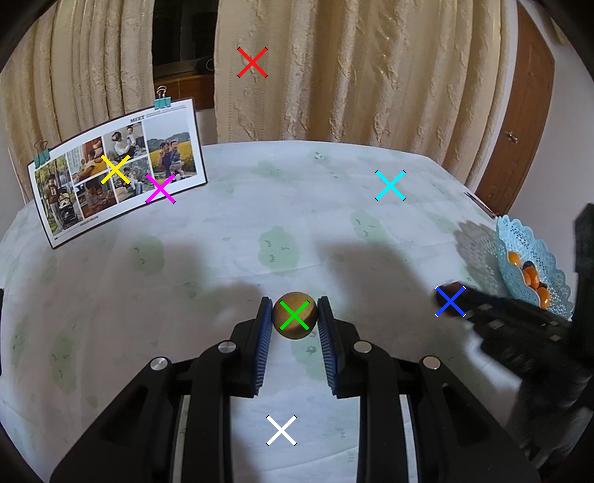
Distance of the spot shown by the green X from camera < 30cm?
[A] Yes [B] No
[A] Yes
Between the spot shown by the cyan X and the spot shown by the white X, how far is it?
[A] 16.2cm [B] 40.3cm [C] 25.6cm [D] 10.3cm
[B] 40.3cm
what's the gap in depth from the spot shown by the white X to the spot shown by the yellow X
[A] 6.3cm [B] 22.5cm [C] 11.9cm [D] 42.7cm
[C] 11.9cm
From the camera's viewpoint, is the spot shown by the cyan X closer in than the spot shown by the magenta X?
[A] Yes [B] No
[B] No
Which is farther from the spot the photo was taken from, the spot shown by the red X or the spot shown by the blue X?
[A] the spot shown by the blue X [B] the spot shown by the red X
[B] the spot shown by the red X
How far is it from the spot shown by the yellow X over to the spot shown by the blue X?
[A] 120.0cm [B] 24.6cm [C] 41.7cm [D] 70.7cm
[C] 41.7cm
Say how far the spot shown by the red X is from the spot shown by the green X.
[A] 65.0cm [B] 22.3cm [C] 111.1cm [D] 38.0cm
[A] 65.0cm
